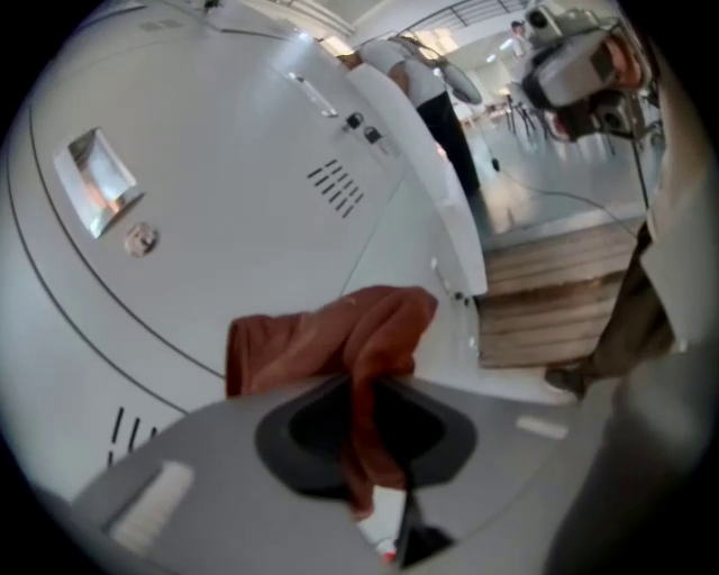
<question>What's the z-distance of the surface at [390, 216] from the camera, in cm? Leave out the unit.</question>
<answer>25.5</answer>
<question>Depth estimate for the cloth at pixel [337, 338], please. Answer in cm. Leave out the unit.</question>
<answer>11.6</answer>
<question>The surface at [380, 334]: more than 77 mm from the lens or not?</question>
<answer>Yes</answer>
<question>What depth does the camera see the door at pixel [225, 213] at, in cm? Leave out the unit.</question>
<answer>9.2</answer>
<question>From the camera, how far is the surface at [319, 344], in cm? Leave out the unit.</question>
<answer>11.2</answer>
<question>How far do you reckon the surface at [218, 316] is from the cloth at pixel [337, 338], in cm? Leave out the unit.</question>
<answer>7.9</answer>
